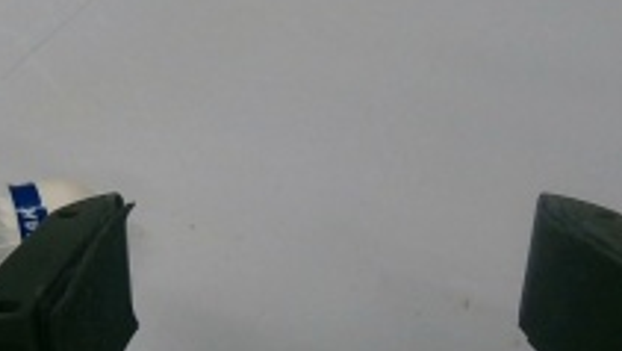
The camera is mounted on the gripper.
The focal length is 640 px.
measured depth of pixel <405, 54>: 0.23 m
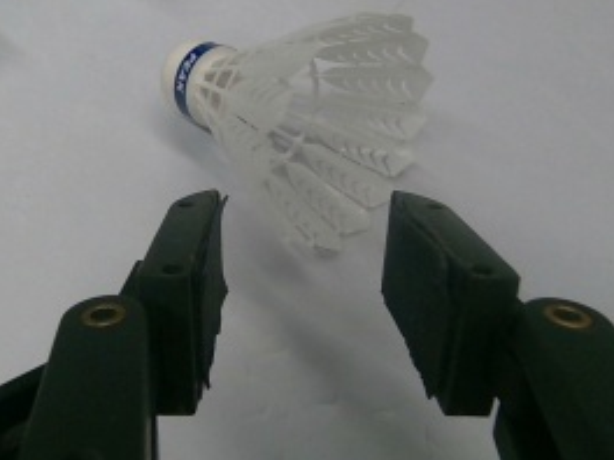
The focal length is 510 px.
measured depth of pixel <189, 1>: 0.20 m
